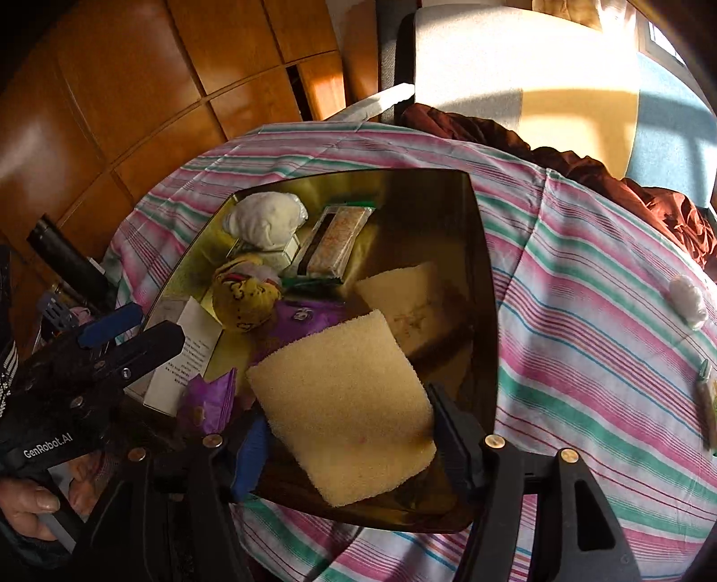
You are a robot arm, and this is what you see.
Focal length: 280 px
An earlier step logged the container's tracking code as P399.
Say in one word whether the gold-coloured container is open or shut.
Open
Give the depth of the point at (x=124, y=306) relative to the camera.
It's 15.6cm away.
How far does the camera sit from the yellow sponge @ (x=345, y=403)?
Approximately 8.9cm.
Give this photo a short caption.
Gripper holding a spongy square over a container
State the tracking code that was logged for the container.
P399
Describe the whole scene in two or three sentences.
A black gripper with blue tips holds a yellowish, sponge-like square over a gold-coloured container of small items, including purple wrapped pieces and a white box with printed text. The container sits on a table covered with a pink, green and white striped cloth. Behind it are wooden panels, a reddish-brown cloth and a seat back in pale, yellow and blue.
